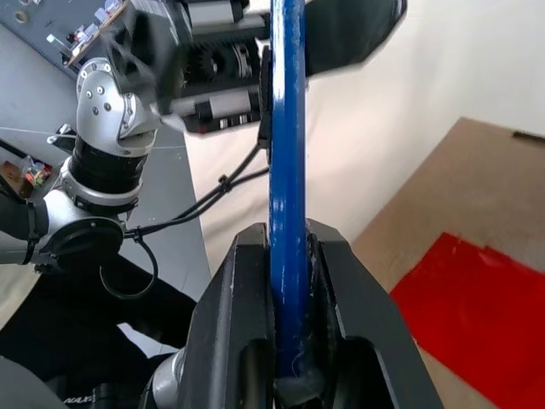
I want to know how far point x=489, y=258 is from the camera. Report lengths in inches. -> 5.2 inches
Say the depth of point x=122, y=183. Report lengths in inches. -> 11.2 inches
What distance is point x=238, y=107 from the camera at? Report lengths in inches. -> 6.3 inches
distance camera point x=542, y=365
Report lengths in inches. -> 4.2 inches
